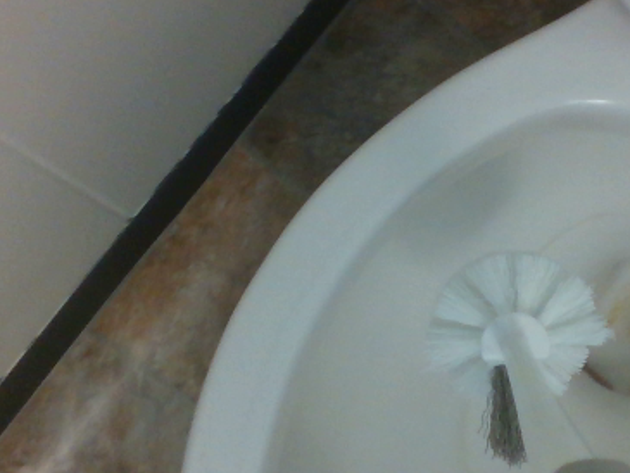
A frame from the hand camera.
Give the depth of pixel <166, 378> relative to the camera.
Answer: 90.5 cm
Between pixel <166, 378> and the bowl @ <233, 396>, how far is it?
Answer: 40.5 cm
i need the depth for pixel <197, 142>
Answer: 84.4 cm
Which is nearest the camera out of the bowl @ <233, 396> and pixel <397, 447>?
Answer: The bowl @ <233, 396>
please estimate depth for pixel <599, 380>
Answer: 73.3 cm
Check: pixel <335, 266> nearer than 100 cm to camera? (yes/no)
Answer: Yes
